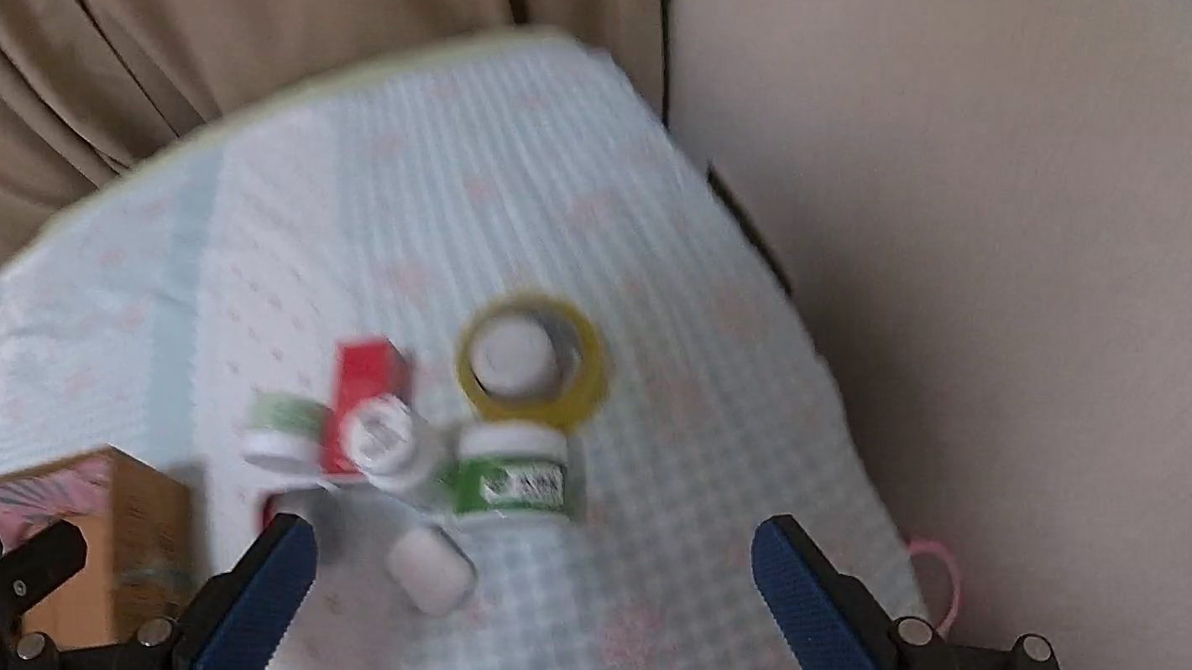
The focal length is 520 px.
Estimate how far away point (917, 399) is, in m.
0.422
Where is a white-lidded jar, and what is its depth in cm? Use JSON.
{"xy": [514, 465], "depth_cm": 26.0}
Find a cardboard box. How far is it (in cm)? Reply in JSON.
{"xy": [132, 514], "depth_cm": 26.1}
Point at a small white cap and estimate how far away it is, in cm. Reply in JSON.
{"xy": [514, 363], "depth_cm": 31.6}
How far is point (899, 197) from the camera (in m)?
0.377
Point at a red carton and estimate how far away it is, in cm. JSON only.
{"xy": [369, 366], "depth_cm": 32.9}
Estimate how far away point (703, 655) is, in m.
0.264
